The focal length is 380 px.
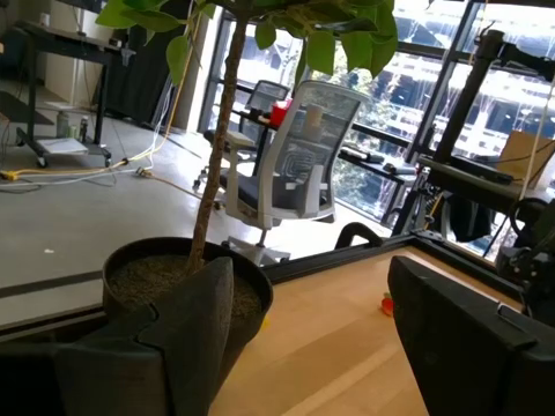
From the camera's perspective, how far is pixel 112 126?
4.092m

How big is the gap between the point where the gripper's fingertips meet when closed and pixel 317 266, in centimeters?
44.8

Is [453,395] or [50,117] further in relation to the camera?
[50,117]

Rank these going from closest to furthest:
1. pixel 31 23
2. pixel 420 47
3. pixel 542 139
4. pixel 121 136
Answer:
1. pixel 542 139
2. pixel 31 23
3. pixel 420 47
4. pixel 121 136

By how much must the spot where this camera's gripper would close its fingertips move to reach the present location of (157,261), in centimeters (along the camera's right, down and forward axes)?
(-10.6, 2.3, 19.0)

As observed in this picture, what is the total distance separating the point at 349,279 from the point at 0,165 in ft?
9.055

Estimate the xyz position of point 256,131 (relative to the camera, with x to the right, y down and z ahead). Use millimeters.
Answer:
(-145, -523, 2561)

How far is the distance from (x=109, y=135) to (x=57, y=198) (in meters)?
1.619

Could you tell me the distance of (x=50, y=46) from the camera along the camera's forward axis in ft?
8.971

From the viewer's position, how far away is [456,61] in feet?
10.671

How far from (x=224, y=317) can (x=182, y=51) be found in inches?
7.80

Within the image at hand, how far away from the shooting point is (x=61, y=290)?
156.5cm

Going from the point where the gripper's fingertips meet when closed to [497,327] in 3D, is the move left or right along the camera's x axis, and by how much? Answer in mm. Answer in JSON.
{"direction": "right", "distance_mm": 28}

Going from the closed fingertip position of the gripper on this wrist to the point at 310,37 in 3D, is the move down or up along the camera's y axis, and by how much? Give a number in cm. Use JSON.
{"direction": "up", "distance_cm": 12.3}

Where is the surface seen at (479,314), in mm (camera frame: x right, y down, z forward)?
(37, 20, 69)

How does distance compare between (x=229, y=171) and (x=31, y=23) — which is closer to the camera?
(x=229, y=171)

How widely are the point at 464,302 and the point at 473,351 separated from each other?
0.011 m

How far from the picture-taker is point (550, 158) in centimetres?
101.2

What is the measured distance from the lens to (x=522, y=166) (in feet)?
3.480

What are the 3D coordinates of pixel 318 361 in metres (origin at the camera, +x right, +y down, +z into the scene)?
(0.041, 0.152, 0.368)

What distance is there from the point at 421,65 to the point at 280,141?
2354 millimetres

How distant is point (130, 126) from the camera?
425.6 centimetres

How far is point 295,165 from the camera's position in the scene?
1.750 meters

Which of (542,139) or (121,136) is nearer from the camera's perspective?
(542,139)

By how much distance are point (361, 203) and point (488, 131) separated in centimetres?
120.2

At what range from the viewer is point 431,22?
326.5cm

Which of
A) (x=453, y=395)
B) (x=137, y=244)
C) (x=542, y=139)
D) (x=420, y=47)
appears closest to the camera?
(x=453, y=395)
